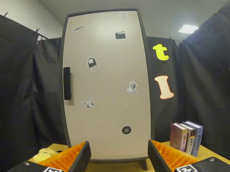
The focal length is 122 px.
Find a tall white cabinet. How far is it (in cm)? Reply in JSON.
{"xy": [106, 86], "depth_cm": 43.1}
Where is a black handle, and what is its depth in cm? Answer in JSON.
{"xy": [67, 83], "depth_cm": 41.7}
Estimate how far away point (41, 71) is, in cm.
110.9
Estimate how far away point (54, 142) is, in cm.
99.5
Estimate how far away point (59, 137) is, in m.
1.008
